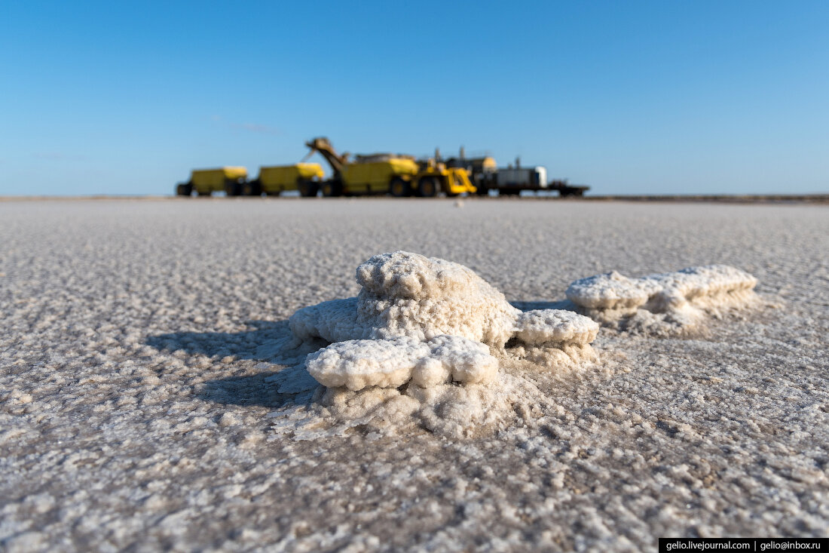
Query: The large salt chunk at (x=411, y=305) is how far from the white salt ridge at (x=662, y=296)?
1: 86 cm
2: 41 cm
Result: 2: 41 cm
Query: How long does the white salt ridge at (x=662, y=296) measure from end to end?
1: 28 cm
2: 40 cm
Result: 1: 28 cm
Query: How big is the large salt chunk at (x=411, y=305) along its longest side?
1: 31 cm
2: 18 cm
Result: 1: 31 cm
Query: what is distance of the large salt chunk at (x=411, y=305) to the camera
1: 129 cm
2: 91 cm
3: 184 cm
Result: 2: 91 cm
